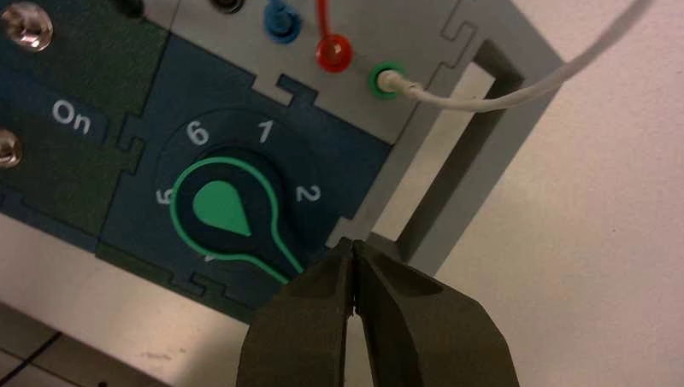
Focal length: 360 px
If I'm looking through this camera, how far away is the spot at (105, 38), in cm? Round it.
14cm

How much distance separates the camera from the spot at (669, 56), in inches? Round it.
9in

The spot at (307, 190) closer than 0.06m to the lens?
nope

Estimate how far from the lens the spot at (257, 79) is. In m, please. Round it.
0.14m

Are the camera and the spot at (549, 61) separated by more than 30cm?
nope

